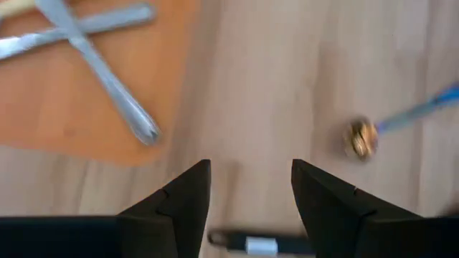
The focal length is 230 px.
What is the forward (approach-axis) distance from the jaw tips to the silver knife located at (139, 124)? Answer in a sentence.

Counting only the direction the gripper points, the silver knife located at (139, 124) is ahead of the jaw tips by 0.101 m.

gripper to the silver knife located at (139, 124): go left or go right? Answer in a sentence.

In the photo, the silver knife located at (139, 124) is found to the left of the gripper.

